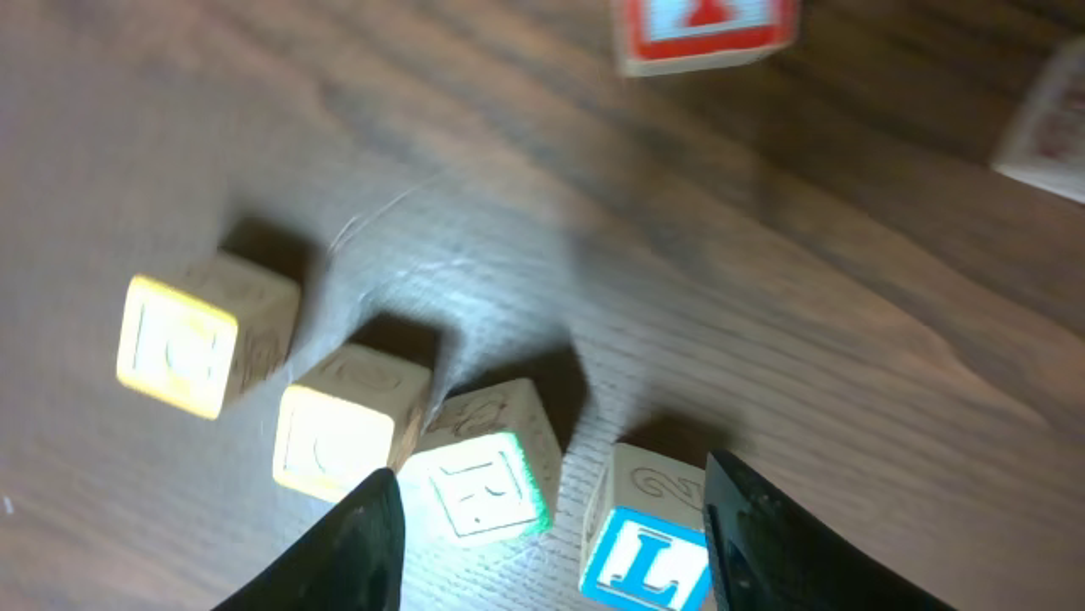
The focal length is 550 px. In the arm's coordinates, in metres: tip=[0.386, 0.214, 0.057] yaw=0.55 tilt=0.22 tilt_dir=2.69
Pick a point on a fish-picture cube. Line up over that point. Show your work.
Fish-picture cube: at (487, 457)
Spot straight below the gripper: (565, 370)
Offset right in the picture ≈ -0.017 m
Offset up in the picture ≈ -0.013 m
Picture right, in the arm's axes = (cos(yaw), sin(yaw)) = (cos(0.55), sin(0.55)) = (0.853, 0.523)
Picture up, in the arm's axes = (-sin(yaw), cos(yaw)) = (-0.523, 0.853)
Move = offset right * picture right + offset up * picture up = -0.017 * (0.853, 0.523) + (-0.013) * (-0.523, 0.853) = (-0.008, -0.020) m
Target = tip + move = (0.386, 0.214) + (-0.008, -0.020) = (0.378, 0.194) m
Length of the move = sqrt((-0.008)^2 + (-0.020)^2) = 0.022 m
Lined up already (within 0.02 m)? 0.022 >= 0.02, so no
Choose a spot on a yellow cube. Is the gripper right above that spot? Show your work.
Yellow cube: at (209, 316)
Spot straight below the gripper: (565, 370)
Offset right in the picture ≈ -0.085 m
Offset up in the picture ≈ 0.020 m
Picture right, in the arm's axes = (cos(yaw), sin(yaw)) = (cos(0.55), sin(0.55)) = (0.853, 0.523)
Picture up, in the arm's axes = (-sin(yaw), cos(yaw)) = (-0.523, 0.853)
Move = offset right * picture right + offset up * picture up = -0.085 * (0.853, 0.523) + 0.020 * (-0.523, 0.853) = (-0.083, -0.027) m
Target = tip + move = (0.386, 0.214) + (-0.083, -0.027) = (0.303, 0.187) m
Length of the move = sqrt((-0.083)^2 + (-0.027)^2) = 0.087 m
Lined up (within 0.02 m)? 0.087 >= 0.02, so no
